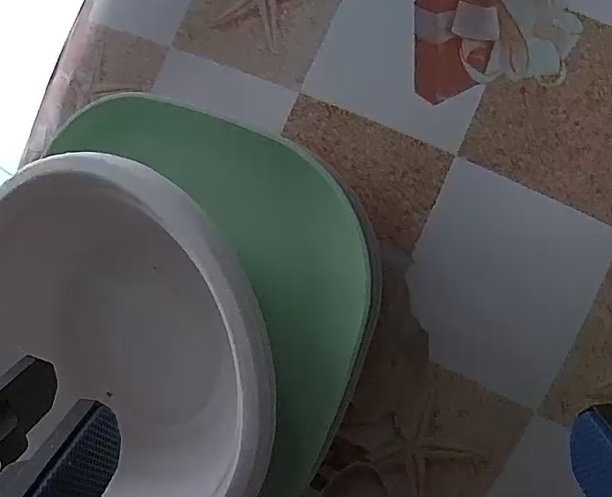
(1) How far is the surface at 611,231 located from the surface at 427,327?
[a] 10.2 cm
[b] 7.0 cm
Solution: [b]
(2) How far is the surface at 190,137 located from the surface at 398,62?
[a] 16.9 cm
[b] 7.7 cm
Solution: [b]
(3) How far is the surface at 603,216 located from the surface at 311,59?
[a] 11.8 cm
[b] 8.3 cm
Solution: [a]
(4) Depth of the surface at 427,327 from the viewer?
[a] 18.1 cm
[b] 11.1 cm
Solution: [a]
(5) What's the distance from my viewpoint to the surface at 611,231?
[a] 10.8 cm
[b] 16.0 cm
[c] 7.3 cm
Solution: [b]
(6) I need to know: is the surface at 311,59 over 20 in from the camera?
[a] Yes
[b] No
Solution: [b]
